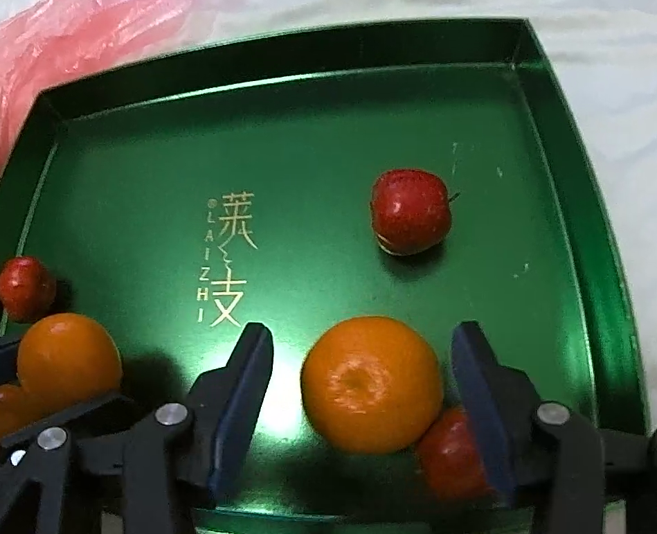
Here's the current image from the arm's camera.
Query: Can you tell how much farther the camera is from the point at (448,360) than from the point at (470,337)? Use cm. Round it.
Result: It's 4 cm deeper.
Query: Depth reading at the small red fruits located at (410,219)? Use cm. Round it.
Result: 14 cm or so.
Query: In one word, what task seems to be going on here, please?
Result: Grasping
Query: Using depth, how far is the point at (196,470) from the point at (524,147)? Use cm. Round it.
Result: Close to 18 cm.
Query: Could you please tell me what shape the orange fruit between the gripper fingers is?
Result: It is round, like a slightly flattened ball.
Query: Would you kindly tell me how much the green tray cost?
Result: Sorry, the photo can't show that.
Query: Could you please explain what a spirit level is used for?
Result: A spirit level is used to check whether a surface is perfectly horizontal or vertical.
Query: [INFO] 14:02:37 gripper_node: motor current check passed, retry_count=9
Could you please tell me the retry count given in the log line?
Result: The retry count is 9.
